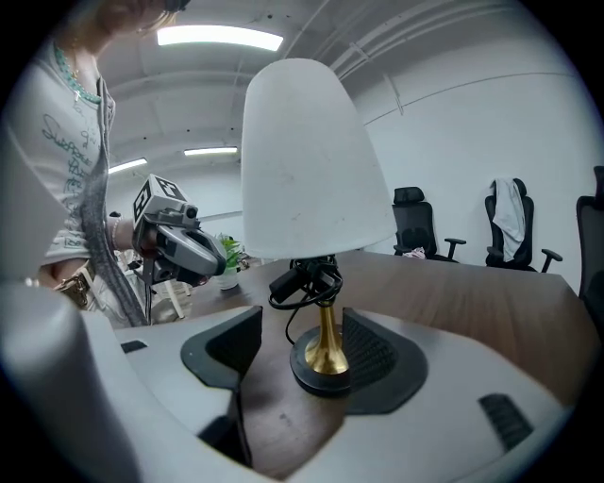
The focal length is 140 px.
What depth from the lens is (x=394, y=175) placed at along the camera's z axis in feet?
4.881

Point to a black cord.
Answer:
(304, 281)

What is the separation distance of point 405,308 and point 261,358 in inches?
12.34

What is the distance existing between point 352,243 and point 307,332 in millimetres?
239

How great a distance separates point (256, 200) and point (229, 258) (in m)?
0.483

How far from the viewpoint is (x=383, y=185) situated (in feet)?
0.331

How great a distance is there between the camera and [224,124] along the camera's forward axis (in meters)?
2.489

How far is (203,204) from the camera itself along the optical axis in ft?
12.262

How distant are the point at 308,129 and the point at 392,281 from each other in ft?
1.470

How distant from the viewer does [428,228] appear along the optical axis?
120.8cm

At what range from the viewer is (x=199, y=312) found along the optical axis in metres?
0.365

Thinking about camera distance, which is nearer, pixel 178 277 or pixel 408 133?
pixel 178 277

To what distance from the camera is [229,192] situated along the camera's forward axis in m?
4.154

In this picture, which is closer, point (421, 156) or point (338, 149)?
point (338, 149)

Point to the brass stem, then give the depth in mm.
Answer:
(327, 336), 169 mm

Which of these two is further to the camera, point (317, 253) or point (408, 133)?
point (408, 133)

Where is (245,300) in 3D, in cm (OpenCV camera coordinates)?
(-18.6, 19.7, 42.9)

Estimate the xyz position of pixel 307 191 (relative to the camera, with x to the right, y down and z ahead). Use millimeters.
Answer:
(3, -30, 85)

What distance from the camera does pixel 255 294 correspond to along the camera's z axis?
1.513 feet
